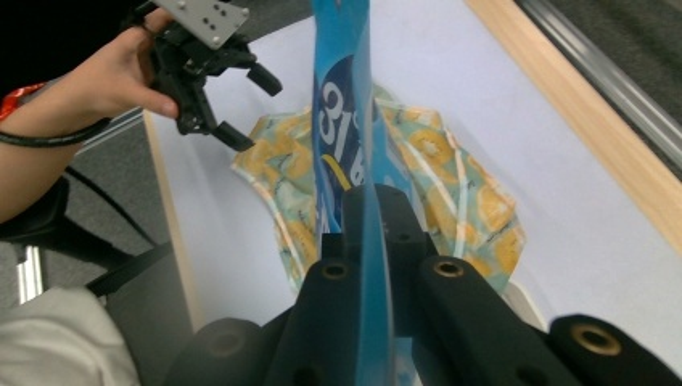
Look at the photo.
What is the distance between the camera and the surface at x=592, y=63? ~108.6 cm
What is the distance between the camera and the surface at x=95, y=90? ~34.1 cm
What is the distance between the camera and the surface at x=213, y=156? ~49.3 cm
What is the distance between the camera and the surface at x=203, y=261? ~44.3 cm
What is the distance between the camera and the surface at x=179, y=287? ~54.1 cm
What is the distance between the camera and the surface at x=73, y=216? ~131.5 cm
